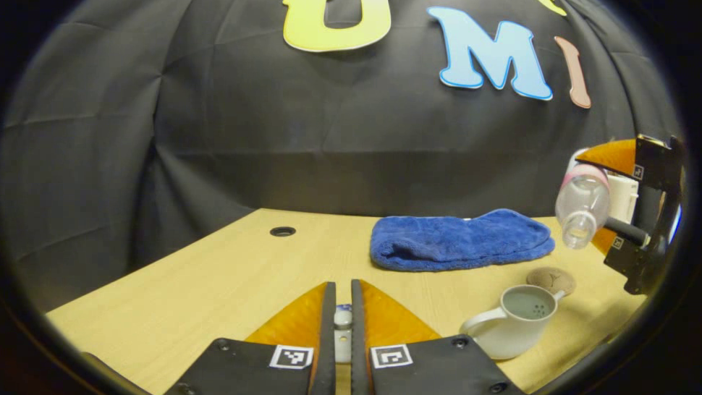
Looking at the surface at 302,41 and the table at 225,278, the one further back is the surface at 302,41.
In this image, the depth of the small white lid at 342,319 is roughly 9.6 centimeters.
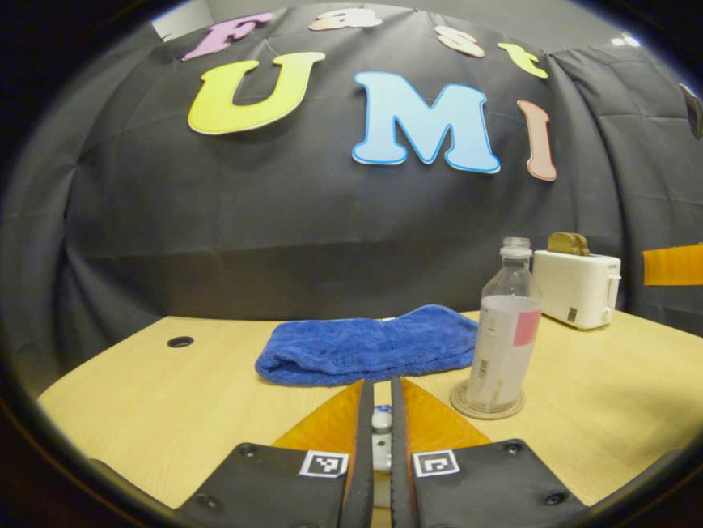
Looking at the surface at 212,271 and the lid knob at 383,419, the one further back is the surface at 212,271.
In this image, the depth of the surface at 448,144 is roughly 54.9 centimeters.
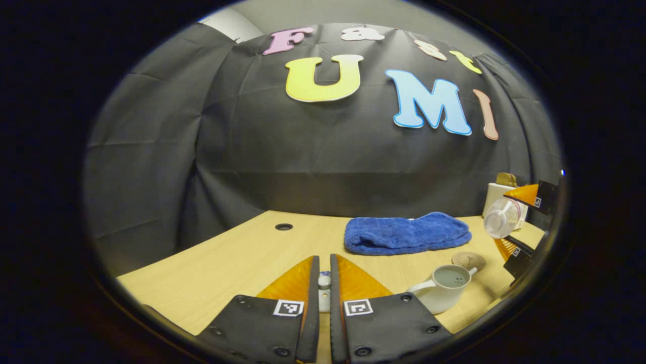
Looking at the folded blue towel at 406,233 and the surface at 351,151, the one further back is the surface at 351,151.
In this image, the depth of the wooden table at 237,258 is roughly 28.2 centimeters.
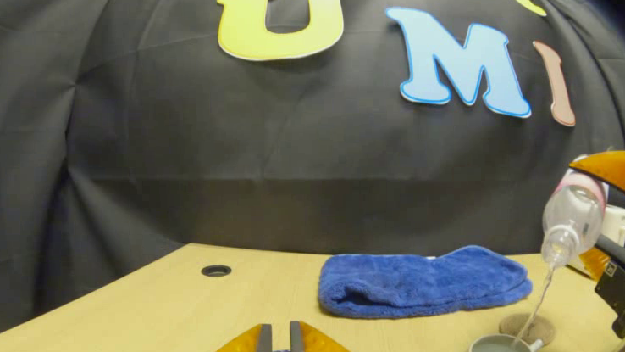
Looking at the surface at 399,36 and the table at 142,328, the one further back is the surface at 399,36.
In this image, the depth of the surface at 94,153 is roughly 55.5 centimeters.
